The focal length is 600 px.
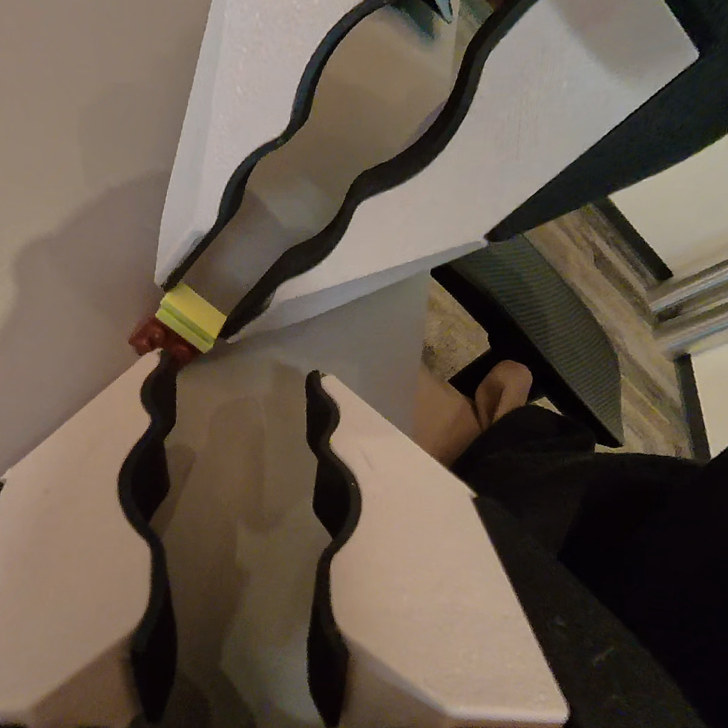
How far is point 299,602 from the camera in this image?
16.2cm

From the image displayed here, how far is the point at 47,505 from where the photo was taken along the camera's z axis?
0.08 m

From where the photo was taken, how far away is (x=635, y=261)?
3243mm

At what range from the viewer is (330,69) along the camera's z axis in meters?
0.30

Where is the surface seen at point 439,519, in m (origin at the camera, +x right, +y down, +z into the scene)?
(0.010, 0.024, 0.090)

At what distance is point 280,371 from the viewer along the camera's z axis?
194 millimetres

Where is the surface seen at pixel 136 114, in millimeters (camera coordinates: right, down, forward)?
(-75, -80, 192)

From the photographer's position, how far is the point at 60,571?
7.1cm

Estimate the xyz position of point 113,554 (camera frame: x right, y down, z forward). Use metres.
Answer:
(-0.034, 0.026, 0.074)

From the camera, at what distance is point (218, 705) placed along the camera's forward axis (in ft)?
0.43

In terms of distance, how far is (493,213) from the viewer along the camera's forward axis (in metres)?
0.12

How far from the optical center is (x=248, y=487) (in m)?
0.17
